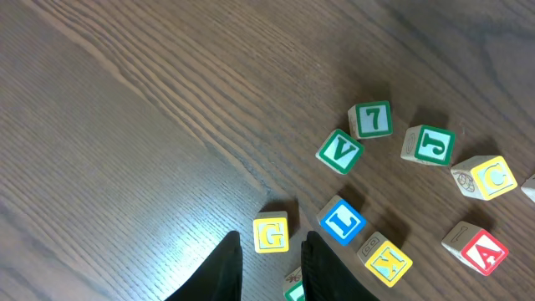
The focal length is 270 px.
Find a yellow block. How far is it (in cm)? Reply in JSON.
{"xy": [389, 263], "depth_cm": 23.2}
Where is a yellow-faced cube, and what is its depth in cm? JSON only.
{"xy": [270, 224], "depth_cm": 24.0}
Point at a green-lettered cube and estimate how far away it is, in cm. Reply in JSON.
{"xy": [338, 154], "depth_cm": 23.8}
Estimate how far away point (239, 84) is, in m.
0.28
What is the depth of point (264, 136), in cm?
27.4
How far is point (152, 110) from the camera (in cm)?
28.3
